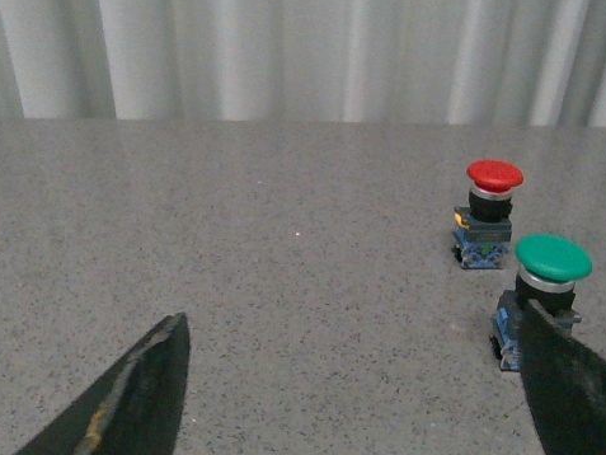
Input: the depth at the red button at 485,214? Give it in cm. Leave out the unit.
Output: 36.0
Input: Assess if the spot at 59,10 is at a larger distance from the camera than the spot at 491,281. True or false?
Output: true
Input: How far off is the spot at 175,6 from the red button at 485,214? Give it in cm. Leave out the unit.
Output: 46.4
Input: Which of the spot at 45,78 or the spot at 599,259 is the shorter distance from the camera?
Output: spot at 599,259
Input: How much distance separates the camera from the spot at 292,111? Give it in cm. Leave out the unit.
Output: 68.0
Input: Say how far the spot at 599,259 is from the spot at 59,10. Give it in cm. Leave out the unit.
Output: 64.5
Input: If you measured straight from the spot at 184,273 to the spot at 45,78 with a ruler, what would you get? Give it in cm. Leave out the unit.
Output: 42.8
